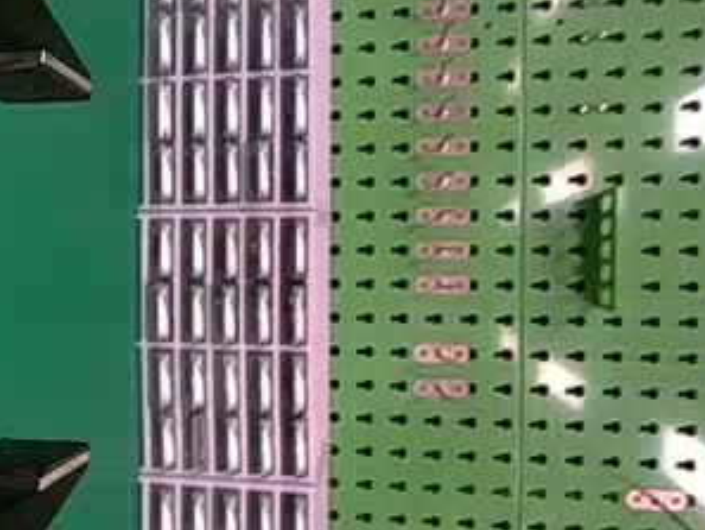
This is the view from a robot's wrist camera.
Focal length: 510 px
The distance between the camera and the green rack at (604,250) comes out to 70 cm.
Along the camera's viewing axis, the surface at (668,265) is 72 cm out.
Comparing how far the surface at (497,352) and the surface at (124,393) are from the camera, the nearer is the surface at (124,393).
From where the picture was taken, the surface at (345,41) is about 76 cm away.
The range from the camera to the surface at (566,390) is 75 cm.
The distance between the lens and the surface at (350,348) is 76 cm.
